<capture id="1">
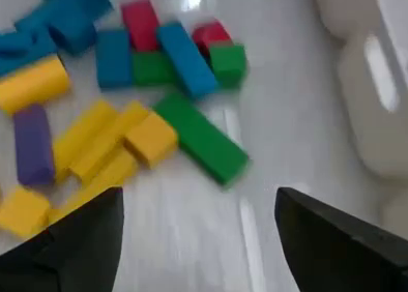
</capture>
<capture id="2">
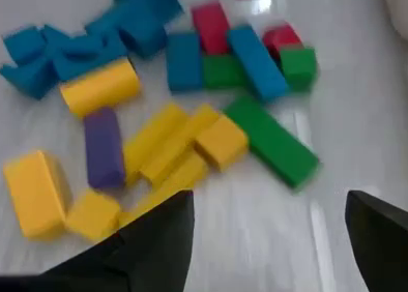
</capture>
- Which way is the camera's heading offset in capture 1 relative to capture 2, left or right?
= right
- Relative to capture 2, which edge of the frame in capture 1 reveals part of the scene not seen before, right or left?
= right
